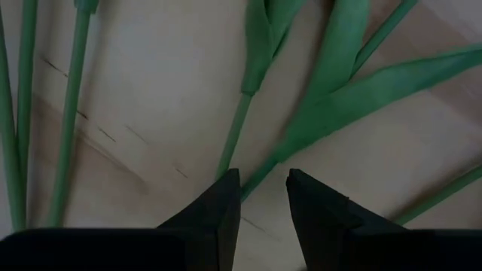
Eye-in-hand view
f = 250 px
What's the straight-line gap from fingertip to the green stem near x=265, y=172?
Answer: I estimate 0.3 cm.
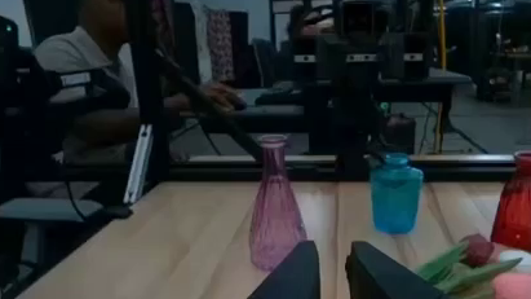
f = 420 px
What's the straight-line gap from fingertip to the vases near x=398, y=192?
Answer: I estimate 42.2 cm.
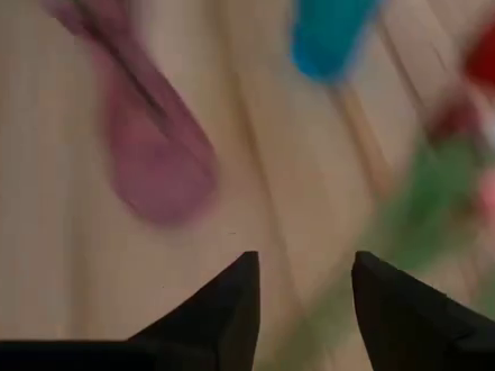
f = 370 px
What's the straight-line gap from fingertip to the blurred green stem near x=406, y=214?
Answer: I estimate 15.9 cm.
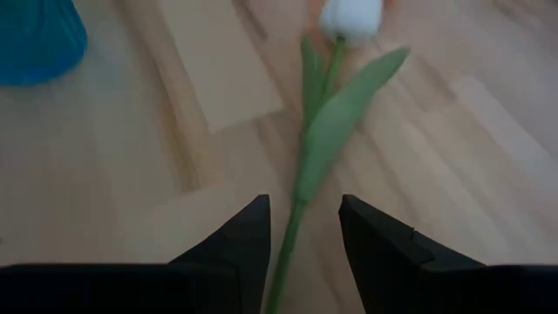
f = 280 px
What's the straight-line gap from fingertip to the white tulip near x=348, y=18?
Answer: I estimate 10.8 cm.
